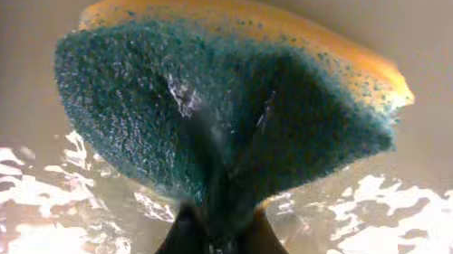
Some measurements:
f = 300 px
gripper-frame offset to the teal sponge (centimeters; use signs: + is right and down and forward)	(-0.1, -3.2, -0.1)
